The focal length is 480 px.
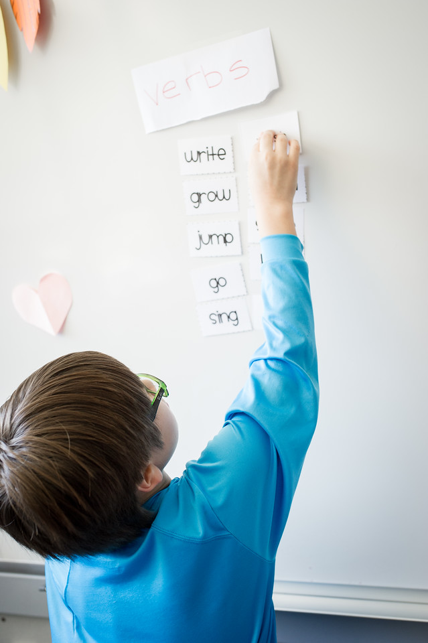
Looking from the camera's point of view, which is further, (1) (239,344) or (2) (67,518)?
(1) (239,344)

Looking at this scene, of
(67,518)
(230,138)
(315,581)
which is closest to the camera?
(67,518)

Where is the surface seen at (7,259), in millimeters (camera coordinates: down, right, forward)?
(-113, -378, 885)

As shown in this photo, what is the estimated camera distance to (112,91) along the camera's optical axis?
0.73 metres

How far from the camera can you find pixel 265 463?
1.83 feet

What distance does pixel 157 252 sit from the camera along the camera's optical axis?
784 mm

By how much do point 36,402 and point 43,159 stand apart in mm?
478

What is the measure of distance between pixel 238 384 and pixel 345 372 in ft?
0.58

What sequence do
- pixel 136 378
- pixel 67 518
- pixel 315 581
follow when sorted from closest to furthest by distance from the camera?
pixel 67 518 < pixel 136 378 < pixel 315 581

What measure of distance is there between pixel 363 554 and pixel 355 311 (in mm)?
420

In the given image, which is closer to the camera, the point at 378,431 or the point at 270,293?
the point at 270,293

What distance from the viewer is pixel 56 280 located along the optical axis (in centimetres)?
86

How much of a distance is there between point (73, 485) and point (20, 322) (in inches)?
20.7

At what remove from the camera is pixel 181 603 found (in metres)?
0.52

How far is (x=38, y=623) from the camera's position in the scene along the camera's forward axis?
1.15 metres

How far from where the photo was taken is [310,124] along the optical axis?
0.65 meters

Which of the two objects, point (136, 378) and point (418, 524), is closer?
point (136, 378)

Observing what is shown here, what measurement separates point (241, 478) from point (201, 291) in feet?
1.07

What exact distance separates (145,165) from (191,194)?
0.29 feet

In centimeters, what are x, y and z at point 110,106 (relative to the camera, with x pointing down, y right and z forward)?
(-33, -16, 74)

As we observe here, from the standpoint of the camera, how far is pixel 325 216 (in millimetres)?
678

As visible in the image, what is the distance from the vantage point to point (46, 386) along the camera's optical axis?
0.51 metres

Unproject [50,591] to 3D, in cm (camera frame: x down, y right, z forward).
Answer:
(37, -23, 67)
